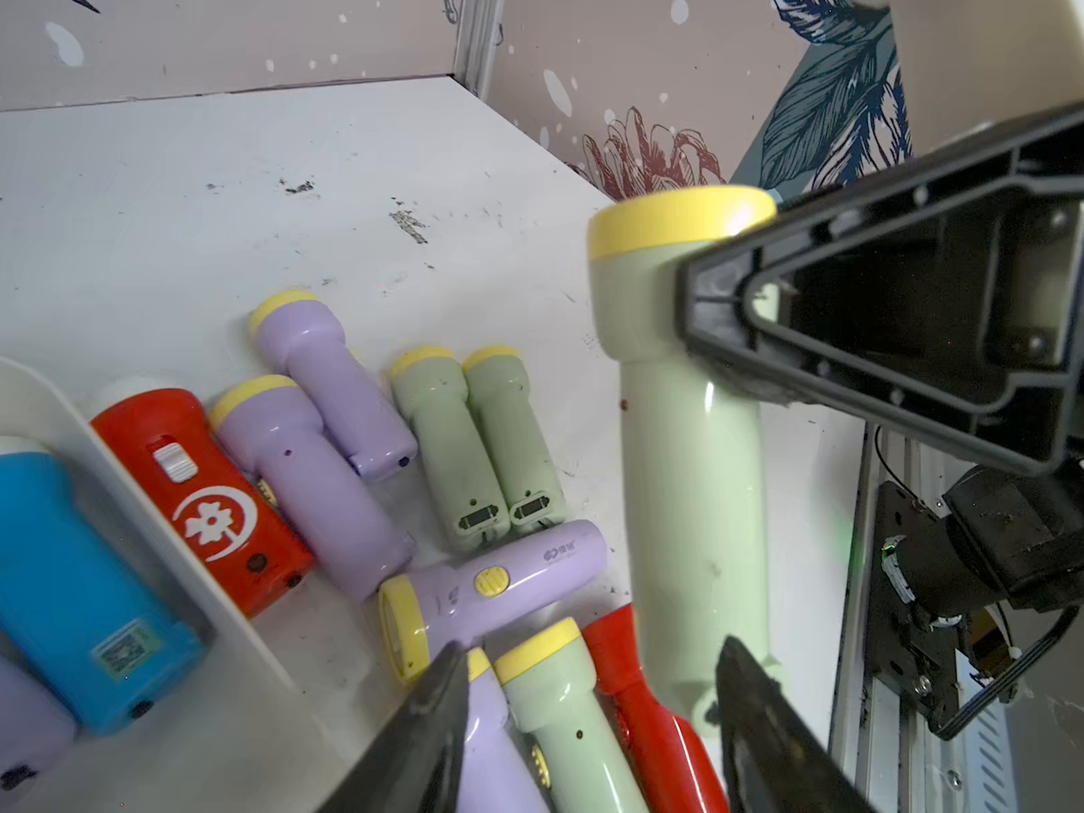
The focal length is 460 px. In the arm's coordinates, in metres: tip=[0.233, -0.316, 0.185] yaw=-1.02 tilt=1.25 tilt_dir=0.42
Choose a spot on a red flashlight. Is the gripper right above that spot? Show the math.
Red flashlight: at (152, 427)
Spot straight below the gripper: (456, 766)
Gap right in the image ~ -0.169 m
Gap up in the image ~ 0.106 m
Image right, in the arm's axes = (cos(yaw), sin(yaw)) = (cos(-1.02), sin(-1.02)) = (0.523, -0.852)
Image up, in the arm's axes = (-sin(yaw), cos(yaw)) = (0.852, 0.523)
Move = gap right * image right + gap up * image up = -0.169 * (0.523, -0.852) + 0.106 * (0.852, 0.523) = (0.002, 0.199) m
Goal = tip + move = (0.233, -0.316) + (0.002, 0.199) = (0.235, -0.117) m
Length of the move = sqrt(0.002**2 + 0.199**2) = 0.199 m
Lined up (within 0.02 m)? 0.199 >= 0.02, so no
